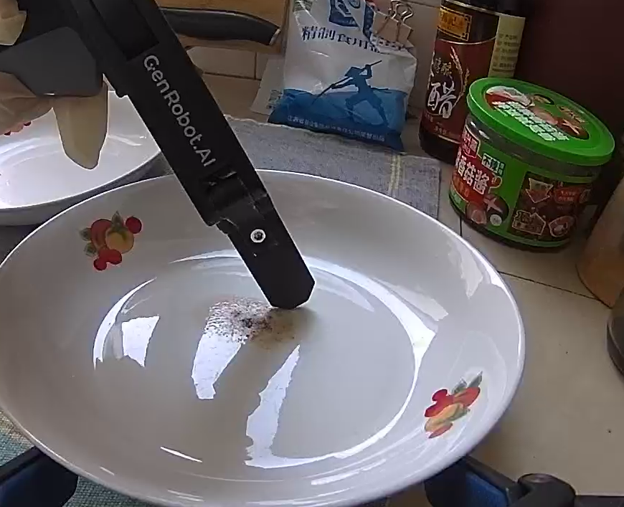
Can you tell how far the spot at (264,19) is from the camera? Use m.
0.441 m
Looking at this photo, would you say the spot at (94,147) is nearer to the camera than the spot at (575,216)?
yep
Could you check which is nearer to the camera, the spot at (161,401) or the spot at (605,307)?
the spot at (161,401)
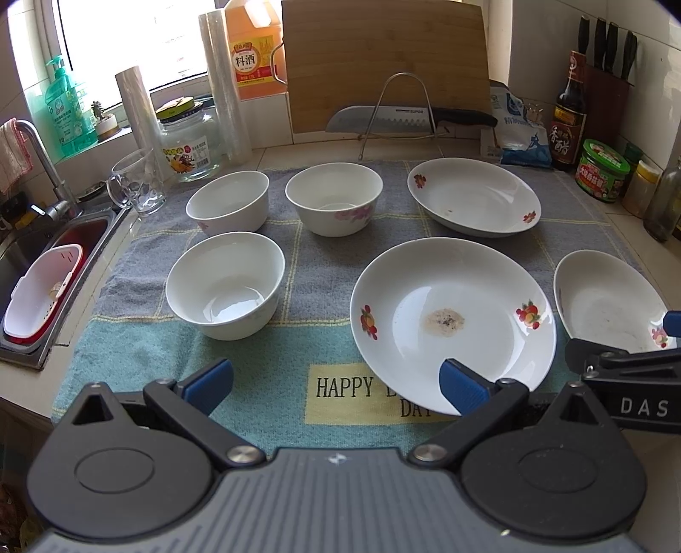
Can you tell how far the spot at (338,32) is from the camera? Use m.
0.394 m
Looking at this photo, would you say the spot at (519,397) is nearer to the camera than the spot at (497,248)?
yep
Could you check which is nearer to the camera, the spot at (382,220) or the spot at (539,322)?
the spot at (539,322)
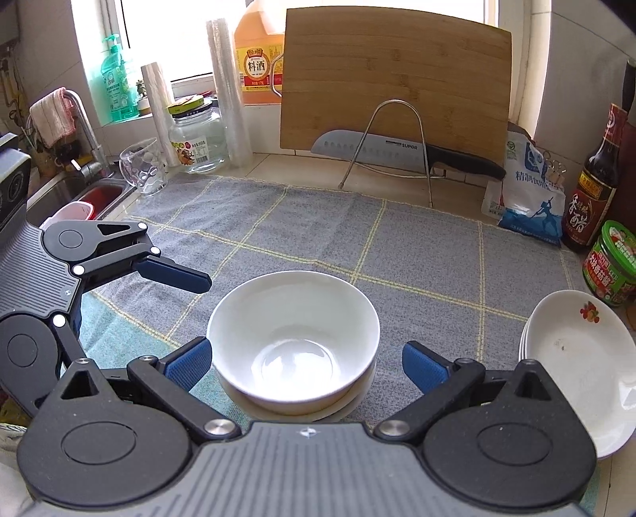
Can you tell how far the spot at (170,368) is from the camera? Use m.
0.094 m
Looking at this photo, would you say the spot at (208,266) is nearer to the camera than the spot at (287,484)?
nope
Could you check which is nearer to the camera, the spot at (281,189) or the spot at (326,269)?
the spot at (326,269)
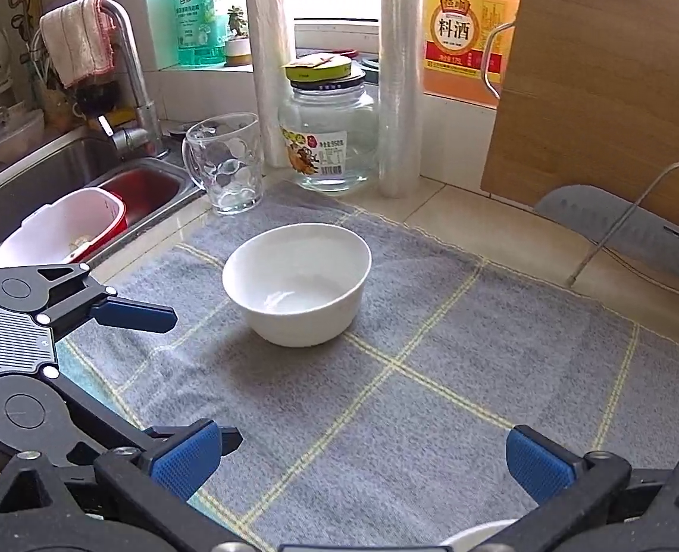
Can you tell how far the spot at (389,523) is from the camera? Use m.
0.221 m
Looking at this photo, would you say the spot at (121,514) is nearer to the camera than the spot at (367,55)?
yep
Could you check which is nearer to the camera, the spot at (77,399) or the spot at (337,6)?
the spot at (77,399)
